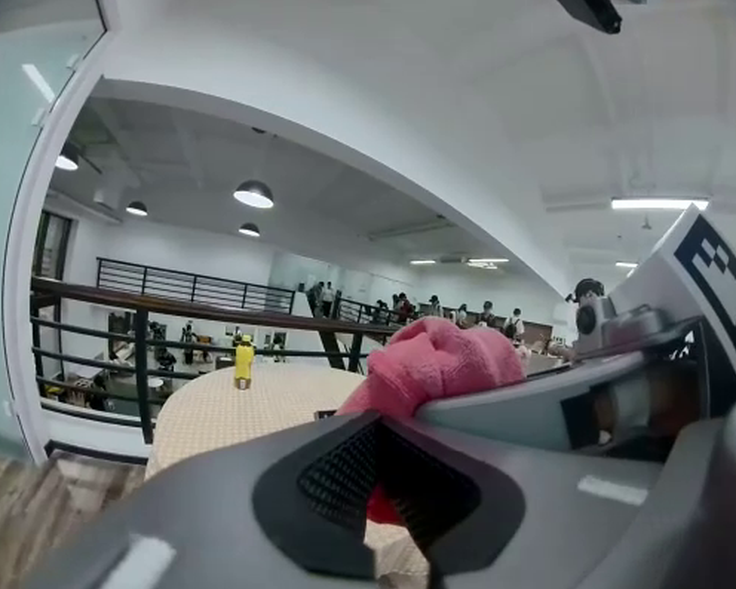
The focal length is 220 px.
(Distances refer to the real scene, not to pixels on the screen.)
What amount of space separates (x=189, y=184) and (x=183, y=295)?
3432 millimetres

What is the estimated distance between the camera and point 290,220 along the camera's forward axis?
712.9cm

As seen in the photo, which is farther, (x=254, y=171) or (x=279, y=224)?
(x=279, y=224)

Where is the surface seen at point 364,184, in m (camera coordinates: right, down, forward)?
(-0.103, -2.698, 5.188)

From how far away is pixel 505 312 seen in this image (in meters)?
6.370

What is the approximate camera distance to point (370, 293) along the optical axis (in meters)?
7.993

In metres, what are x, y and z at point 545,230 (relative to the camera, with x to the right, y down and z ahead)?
(3.938, -1.469, 4.092)

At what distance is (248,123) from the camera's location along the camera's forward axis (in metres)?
1.311

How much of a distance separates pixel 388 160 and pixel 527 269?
3408mm

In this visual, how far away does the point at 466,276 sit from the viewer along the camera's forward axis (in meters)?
7.288

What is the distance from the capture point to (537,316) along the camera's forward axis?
5769mm

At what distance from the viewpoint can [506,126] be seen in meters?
2.508

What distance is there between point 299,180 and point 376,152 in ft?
14.603

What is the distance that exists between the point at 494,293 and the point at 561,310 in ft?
7.059

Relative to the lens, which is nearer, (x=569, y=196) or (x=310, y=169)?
(x=569, y=196)

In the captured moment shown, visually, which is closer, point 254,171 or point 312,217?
point 254,171

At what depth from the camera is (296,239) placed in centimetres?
738.8

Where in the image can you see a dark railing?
(126, 319)
